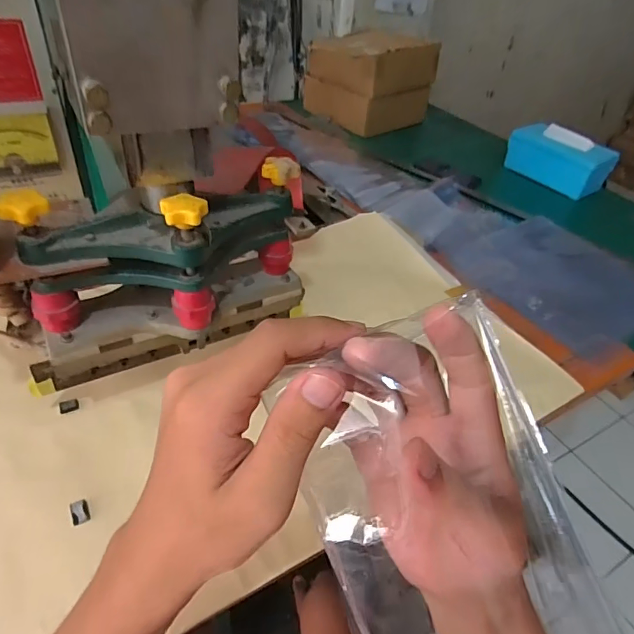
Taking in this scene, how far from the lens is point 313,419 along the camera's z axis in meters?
0.170

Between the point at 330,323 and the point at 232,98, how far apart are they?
249 mm

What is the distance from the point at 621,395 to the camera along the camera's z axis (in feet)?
6.005

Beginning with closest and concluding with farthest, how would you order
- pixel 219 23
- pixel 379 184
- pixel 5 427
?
pixel 219 23 < pixel 5 427 < pixel 379 184

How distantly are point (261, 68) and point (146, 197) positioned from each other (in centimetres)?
182.0

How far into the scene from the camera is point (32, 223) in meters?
0.362

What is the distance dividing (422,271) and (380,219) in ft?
0.434

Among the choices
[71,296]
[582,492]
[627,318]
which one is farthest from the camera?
[582,492]

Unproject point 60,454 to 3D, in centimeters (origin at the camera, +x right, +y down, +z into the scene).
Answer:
(-26.3, 14.1, 47.3)

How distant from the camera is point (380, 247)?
808 mm

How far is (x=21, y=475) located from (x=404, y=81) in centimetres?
128.8

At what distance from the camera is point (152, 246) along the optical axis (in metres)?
0.402

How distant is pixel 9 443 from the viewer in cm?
48.4

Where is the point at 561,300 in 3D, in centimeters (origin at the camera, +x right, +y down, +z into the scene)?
(45.8, -3.0, 86.7)

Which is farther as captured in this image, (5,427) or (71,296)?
(5,427)

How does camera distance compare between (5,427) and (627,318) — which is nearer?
(5,427)

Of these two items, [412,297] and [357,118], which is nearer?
[412,297]

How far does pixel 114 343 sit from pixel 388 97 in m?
1.136

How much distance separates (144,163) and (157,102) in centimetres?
5.0

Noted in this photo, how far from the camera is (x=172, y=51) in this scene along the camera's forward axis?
0.318 meters

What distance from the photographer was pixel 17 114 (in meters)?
0.541

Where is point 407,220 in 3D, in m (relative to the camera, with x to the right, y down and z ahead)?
(0.171, -0.182, 0.872)

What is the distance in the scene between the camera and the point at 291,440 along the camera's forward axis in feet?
0.555
